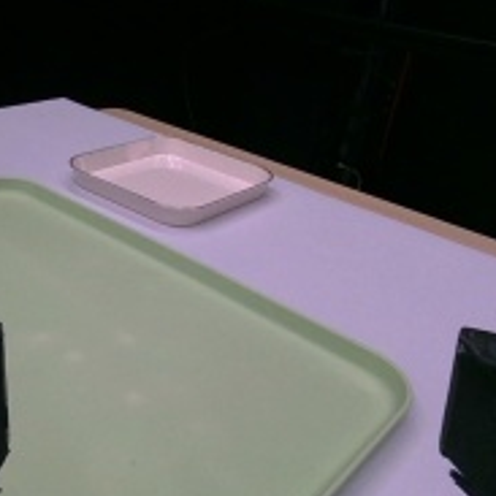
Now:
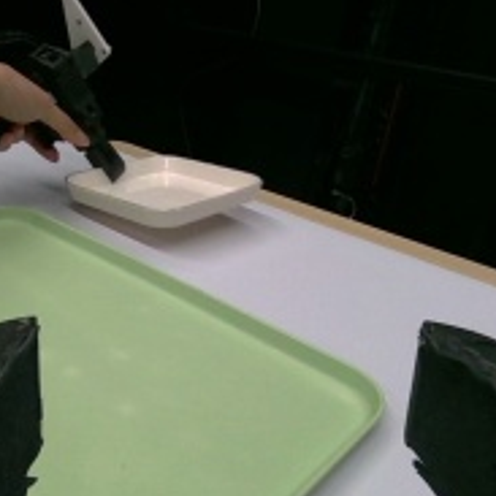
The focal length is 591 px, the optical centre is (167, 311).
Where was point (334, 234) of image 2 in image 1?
[349, 208]
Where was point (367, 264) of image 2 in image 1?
[384, 240]
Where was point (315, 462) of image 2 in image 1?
[339, 457]
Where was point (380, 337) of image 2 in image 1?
[402, 319]
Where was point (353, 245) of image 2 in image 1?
[369, 220]
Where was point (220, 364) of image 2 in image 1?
[234, 349]
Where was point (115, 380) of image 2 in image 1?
[120, 366]
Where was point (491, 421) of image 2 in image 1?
on the gripper
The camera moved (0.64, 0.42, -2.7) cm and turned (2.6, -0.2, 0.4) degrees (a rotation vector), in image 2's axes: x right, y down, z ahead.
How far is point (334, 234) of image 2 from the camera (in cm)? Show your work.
Match in image 1: (349, 208)
Lens distortion: small
Without the rotation = (349, 208) rotated by (-2.6, 0.2, -0.4) degrees = (349, 234)
Shift in x = 349 - 334 = 15 px
Pixels from centre = 349 - 167 = 182 px
Depth = (focal length × move right - pixels from centre × move ahead) / shift = (591 × 0.64 - 182 × (-2.7)) / 15 = (378.24 - (-491.4)) / 15 = 869.64 / 15 = 58.0 cm
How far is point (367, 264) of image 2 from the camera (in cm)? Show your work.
Match in image 1: (384, 240)
Lens distortion: small
Without the rotation = (384, 240) rotated by (-2.6, 0.2, -0.4) degrees = (385, 265)
Shift in x = 385 - 367 = 18 px
Pixels from centre = 385 - 167 = 218 px
Depth = (focal length × move right - pixels from centre × move ahead) / shift = (591 × 0.64 - 218 × (-2.7)) / 18 = (378.24 - (-588.6)) / 18 = 966.84 / 18 = 53.7 cm
